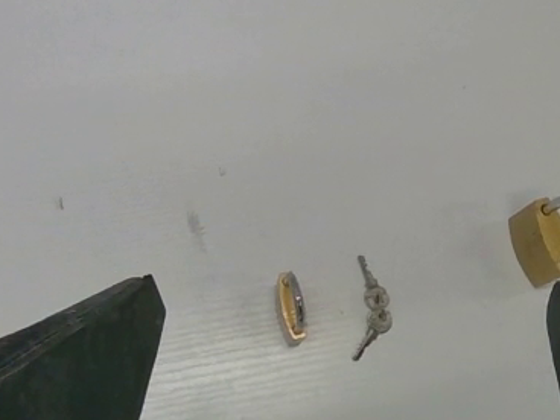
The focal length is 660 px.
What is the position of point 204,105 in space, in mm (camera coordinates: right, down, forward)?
(-45, -64, 417)

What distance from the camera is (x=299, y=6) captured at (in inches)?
17.45

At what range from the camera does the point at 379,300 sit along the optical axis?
0.387 metres

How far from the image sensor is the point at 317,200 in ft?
1.327

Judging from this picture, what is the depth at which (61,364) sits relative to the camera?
0.109m

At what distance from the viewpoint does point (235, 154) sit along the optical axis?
0.409m

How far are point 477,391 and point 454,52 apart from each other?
0.741 ft

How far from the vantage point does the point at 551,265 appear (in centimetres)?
36.7

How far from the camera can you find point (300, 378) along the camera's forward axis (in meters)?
0.373

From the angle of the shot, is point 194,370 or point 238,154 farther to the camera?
point 238,154

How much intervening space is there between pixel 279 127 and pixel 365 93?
62mm

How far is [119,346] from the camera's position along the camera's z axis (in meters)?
0.131

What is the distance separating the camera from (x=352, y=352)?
379mm

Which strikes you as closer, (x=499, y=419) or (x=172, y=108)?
(x=499, y=419)

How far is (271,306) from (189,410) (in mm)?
71

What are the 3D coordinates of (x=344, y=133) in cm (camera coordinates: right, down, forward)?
(4.2, -4.9, 41.9)

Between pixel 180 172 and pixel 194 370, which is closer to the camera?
pixel 194 370

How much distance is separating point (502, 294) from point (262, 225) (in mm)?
154

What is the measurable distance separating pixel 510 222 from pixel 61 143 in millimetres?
275

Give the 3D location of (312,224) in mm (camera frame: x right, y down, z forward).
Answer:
(21, 9, 400)

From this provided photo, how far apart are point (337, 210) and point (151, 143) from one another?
11.7cm
